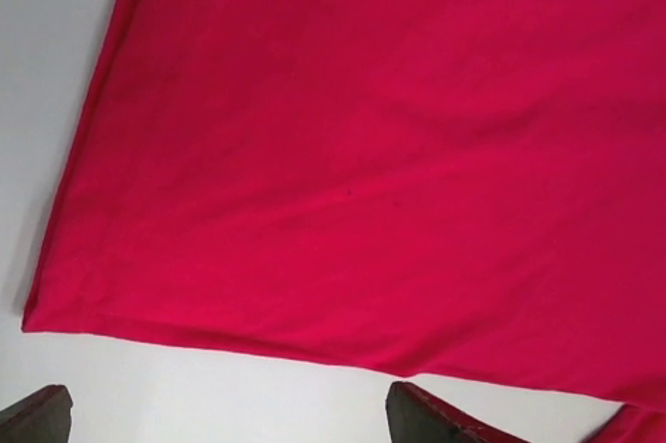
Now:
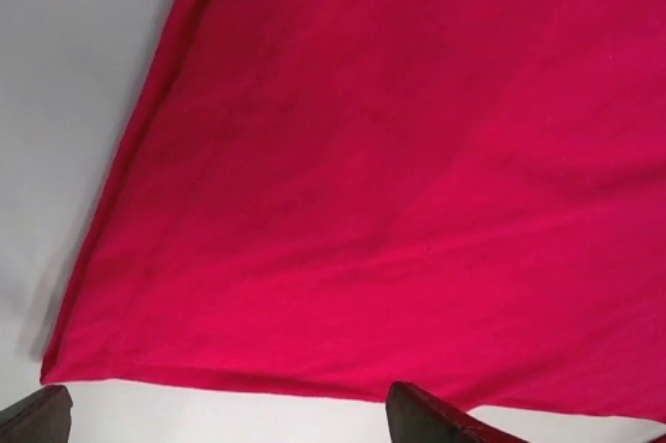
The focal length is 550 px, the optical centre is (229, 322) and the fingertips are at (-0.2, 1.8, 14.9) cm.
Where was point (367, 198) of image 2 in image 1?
[289, 141]
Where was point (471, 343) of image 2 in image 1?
[402, 299]
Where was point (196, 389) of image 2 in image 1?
[164, 346]
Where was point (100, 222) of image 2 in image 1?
[75, 157]
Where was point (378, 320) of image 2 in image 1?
[317, 271]
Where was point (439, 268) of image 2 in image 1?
[360, 215]
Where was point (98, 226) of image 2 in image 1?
[72, 161]
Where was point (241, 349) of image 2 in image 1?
[201, 301]
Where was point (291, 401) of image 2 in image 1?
[254, 370]
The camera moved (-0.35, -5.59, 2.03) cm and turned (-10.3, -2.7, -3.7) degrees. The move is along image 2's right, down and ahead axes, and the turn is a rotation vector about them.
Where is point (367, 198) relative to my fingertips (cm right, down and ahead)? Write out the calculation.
In image 1: (289, 141)
Lens distortion: small
Without the rotation = (289, 141) rotated by (10.3, 2.7, 3.7) degrees = (337, 27)
Disparity in y = 27 - 198 = -171 px
Pixels from centre = 27 - 322 = -295 px
Depth = (focal length · move down - pixels from centre · move ahead) / disparity = (550 · (-5.59) - (-295) · 2.03) / (-171) = (-3074.5 - (-598.85)) / (-171) = -2475.65 / (-171) = 14.5 cm
Right of the camera = (x - centre x) · depth / focal length = (367 - 229) · 14.5 / 550 = 3.6 cm
Down from the camera = (y - centre y) · depth / focal length = (198 - 322) · 14.5 / 550 = -3.3 cm
Offset = (right, down, depth) - fingertips = (3.6, -3.3, 14.5) - (-0.2, 1.8, 14.9) = (3.8, -5.1, -0.4) cm
If I closed now, would that point be between the fingertips? no
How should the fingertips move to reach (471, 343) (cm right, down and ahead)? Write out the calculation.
In image 1: (402, 299)
Lens distortion: small
Without the rotation = (402, 299) rotated by (10.3, 2.7, 3.7) degrees = (440, 210)
Disparity in y = 210 - 343 = -133 px
Pixels from centre = 210 - 322 = -112 px
Depth = (focal length · move down - pixels from centre · move ahead) / disparity = (550 · (-5.59) - (-112) · 2.03) / (-133) = (-3074.5 - (-227.36)) / (-133) = -2847.14 / (-133) = 21.4 cm
Right of the camera = (x - centre x) · depth / focal length = (471 - 229) · 21.4 / 550 = 9.4 cm
Down from the camera = (y - centre y) · depth / focal length = (343 - 322) · 21.4 / 550 = 0.8 cm
Offset = (right, down, depth) - fingertips = (9.4, 0.8, 21.4) - (-0.2, 1.8, 14.9) = (9.6, -1.0, 6.5) cm
If I closed now, would that point be between the fingertips? no
